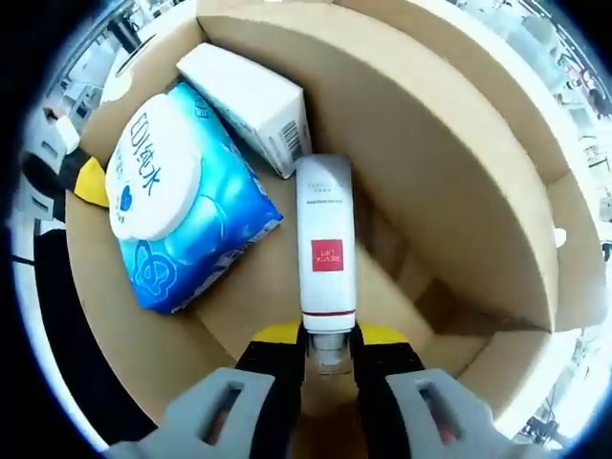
Operator: Is point column 314, row 335 farther from the camera than point column 180, row 174, or is it the other way around?
Robot: point column 314, row 335
Operator: Estimate how far from the lens point column 454, row 323 is. Report lengths in inches. Just the number.
Robot: 4.3
Operator: Which is the far one, point column 428, row 178 or point column 429, row 318?
Robot: point column 429, row 318
Operator: What's the camera depth reading for point column 210, row 79? Report lengths in inches. Just the number.
Robot: 2.8
Operator: Find the depth of point column 182, row 175. Report lengths in inches. Just the number.
Robot: 2.8
